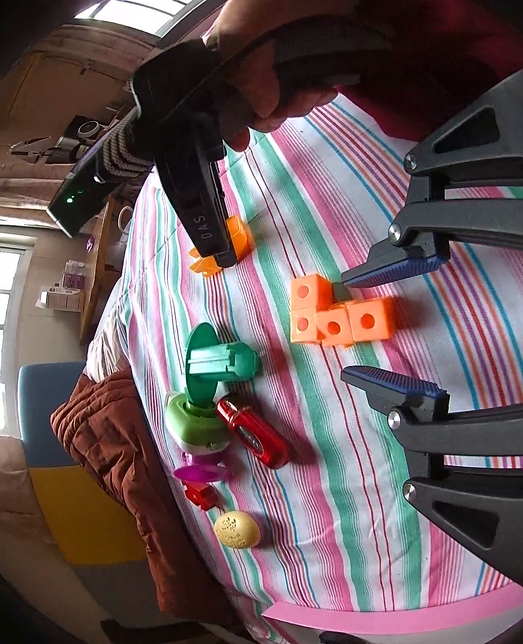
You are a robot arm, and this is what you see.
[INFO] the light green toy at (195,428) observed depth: 17 centimetres
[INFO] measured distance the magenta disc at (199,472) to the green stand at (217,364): 11 centimetres
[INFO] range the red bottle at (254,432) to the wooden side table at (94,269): 86 centimetres
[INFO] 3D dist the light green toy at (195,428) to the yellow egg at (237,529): 10 centimetres
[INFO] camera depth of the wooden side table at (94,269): 67 centimetres
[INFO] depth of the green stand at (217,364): 17 centimetres
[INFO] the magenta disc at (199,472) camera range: 19 centimetres
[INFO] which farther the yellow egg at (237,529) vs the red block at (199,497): The red block
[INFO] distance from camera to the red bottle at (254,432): 16 centimetres
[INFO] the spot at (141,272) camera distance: 37 centimetres
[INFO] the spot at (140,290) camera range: 36 centimetres
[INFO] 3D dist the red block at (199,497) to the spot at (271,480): 11 centimetres
